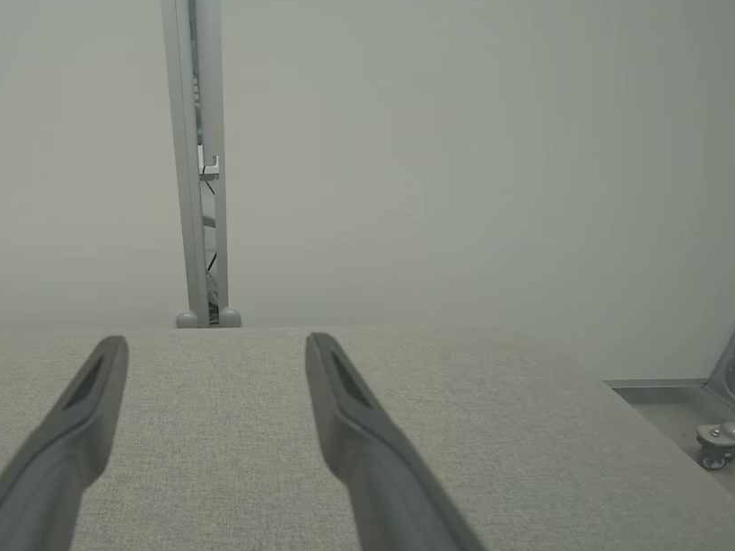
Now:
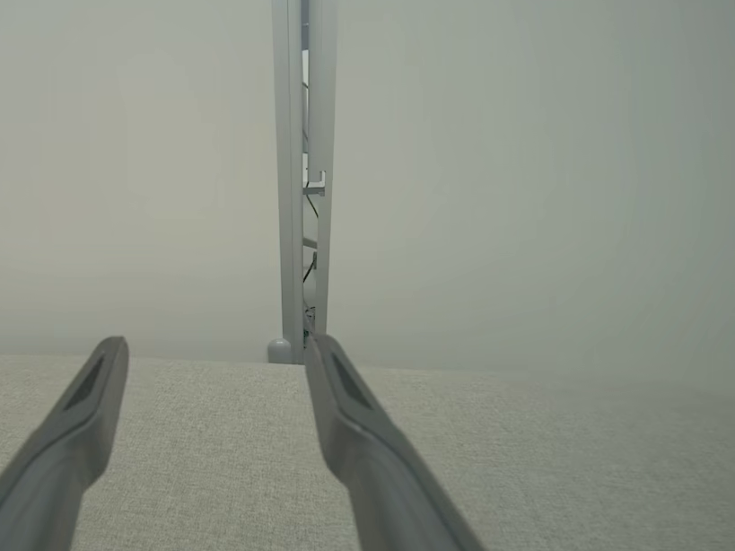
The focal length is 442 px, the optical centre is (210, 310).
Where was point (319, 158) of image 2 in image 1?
[212, 145]
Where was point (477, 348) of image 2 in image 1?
[355, 311]
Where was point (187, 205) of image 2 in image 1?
[91, 187]
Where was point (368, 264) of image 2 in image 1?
[260, 240]
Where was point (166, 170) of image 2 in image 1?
[69, 152]
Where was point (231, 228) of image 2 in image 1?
[136, 208]
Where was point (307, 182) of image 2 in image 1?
[203, 169]
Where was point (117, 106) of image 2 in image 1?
[17, 89]
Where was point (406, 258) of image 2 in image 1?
[292, 234]
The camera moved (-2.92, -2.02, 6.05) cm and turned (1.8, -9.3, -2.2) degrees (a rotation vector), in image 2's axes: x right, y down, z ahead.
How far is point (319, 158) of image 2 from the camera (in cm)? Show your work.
Same point in image 1: (212, 145)
Lens distortion: small
Corrected for the turn = (212, 145) rotated by (-1.8, 9.3, 2.2) degrees = (290, 160)
Disparity in x = 290 - 319 = -29 px
Pixels from centre = 290 - 210 = 80 px
Depth = (focal length * move right - pixels from centre * move ahead) / disparity = (442 * (-2.92) - 80 * 6.05) / (-29) = (-1290.64 - 484) / (-29) = -1774.64 / (-29) = 61.2 cm
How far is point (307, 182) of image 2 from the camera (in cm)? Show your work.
Same point in image 1: (203, 169)
Lens distortion: small
Corrected for the turn = (203, 169) rotated by (-1.8, 9.3, 2.2) degrees = (280, 184)
Disparity in x = 280 - 307 = -27 px
Pixels from centre = 280 - 210 = 70 px
Depth = (focal length * move right - pixels from centre * move ahead) / disparity = (442 * (-2.92) - 70 * 6.05) / (-27) = (-1290.64 - 423.5) / (-27) = -1714.14 / (-27) = 63.5 cm
